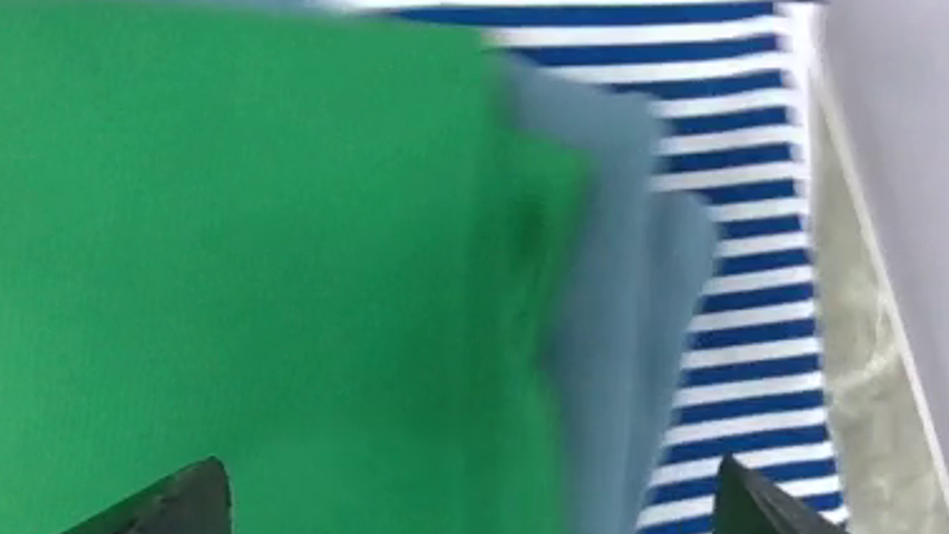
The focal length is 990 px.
How far are the pincers' tips from the teal fabric at (640, 268)?
Answer: 8.8 cm
